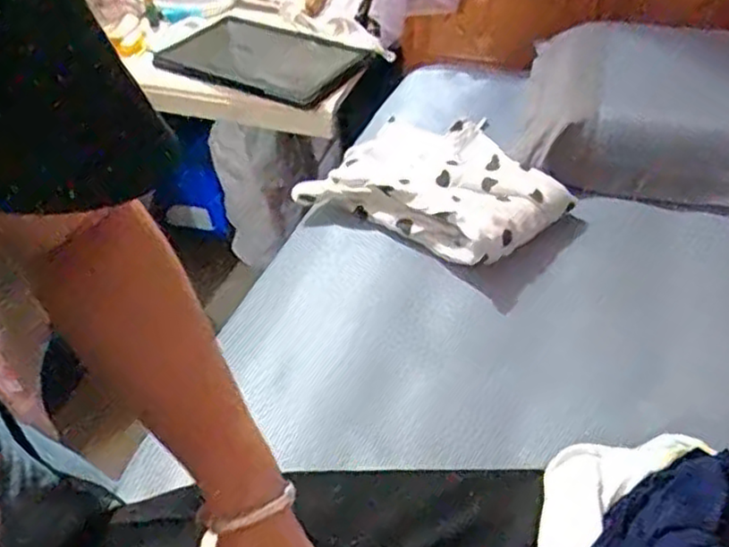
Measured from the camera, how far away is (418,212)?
34.10 inches

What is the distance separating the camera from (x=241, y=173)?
1317 mm

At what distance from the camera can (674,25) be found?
1.012m

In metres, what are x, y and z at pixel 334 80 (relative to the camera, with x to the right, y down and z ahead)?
(-0.056, -0.359, 1.326)

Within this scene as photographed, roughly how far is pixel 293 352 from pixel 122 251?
63.1 cm

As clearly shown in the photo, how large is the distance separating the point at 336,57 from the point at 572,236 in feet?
2.144

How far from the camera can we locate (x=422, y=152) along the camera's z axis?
97.5 cm

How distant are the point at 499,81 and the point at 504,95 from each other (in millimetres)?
44

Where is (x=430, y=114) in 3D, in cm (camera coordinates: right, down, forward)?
(11.2, -27.0, 121.2)

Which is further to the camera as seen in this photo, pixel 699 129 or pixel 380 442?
pixel 699 129

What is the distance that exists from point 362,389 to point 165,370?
1.884ft

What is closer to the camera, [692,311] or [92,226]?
[92,226]

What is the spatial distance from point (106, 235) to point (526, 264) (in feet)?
1.754

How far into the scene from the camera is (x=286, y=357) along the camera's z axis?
3.379ft

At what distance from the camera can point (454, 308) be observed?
33.58 inches

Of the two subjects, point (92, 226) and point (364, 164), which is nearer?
point (92, 226)

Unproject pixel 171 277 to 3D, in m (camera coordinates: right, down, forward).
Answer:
(-0.110, 0.003, 0.407)

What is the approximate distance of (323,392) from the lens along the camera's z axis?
3.289 feet

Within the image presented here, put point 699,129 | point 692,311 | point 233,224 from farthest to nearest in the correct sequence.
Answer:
point 233,224
point 699,129
point 692,311

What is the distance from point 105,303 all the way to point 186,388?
68mm

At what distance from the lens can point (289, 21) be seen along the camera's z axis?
54.44 inches

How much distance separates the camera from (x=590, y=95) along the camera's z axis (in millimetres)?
1200

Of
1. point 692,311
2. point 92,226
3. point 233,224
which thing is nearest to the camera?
point 92,226
